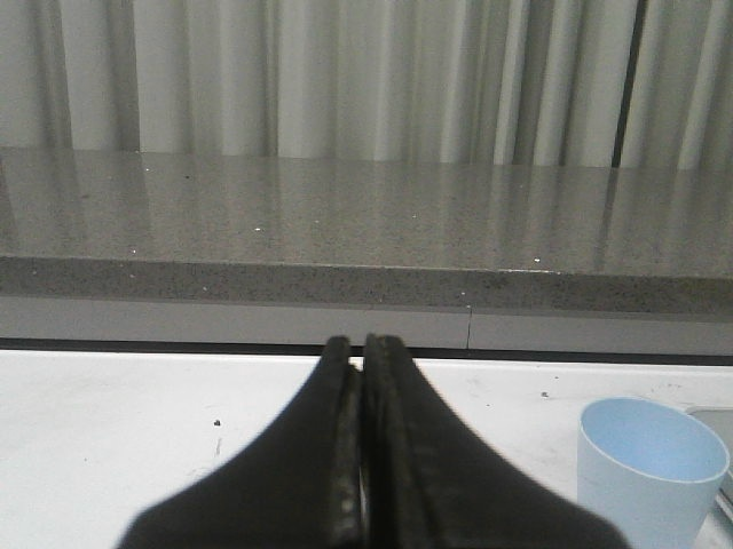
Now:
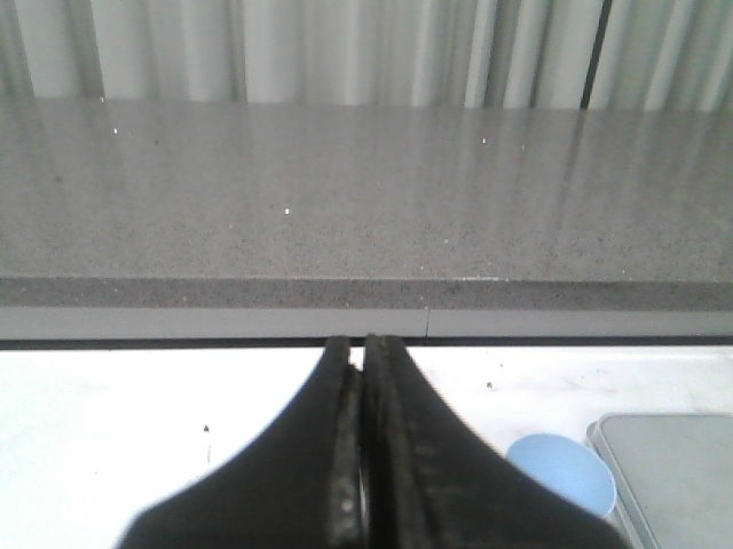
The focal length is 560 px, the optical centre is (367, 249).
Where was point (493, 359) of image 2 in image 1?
[545, 370]
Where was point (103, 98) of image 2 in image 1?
[138, 151]
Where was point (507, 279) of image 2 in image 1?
[559, 272]
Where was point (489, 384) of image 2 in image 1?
[544, 394]
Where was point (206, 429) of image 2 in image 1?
[217, 423]
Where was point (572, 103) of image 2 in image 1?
[602, 163]
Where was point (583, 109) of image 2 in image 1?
[615, 167]
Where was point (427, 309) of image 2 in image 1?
[470, 309]
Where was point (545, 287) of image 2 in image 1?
[602, 283]
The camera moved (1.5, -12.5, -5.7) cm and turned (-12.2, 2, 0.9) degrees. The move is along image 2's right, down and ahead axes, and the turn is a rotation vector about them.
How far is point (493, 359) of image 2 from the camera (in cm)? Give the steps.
In image 1: (545, 370)
Lens distortion: small
Without the rotation = (545, 370) rotated by (12.2, -2, -0.9) degrees = (521, 246)
Disparity in y = 246 − 359 = -113 px
Pixels from centre = 246 − 249 = -3 px
Depth = (focal length × move down − pixels from centre × move ahead) ÷ disparity = (560 × (-12.5) − (-3) × (-5.7)) ÷ (-113) = (-7000 − 17.1) ÷ (-113) = -7017.1 ÷ (-113) = 62.1 cm
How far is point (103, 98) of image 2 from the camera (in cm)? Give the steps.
In image 1: (138, 151)
Lens distortion: small
Without the rotation = (138, 151) rotated by (12.2, -2, -0.9) degrees = (97, 23)
Disparity in y = 23 − 98 = -75 px
Pixels from centre = 23 − 249 = -226 px
Depth = (focal length × move down − pixels from centre × move ahead) ÷ disparity = (560 × (-12.5) − (-226) × (-5.7)) ÷ (-75) = (-7000 − 1288.2) ÷ (-75) = -8288.2 ÷ (-75) = 110.5 cm
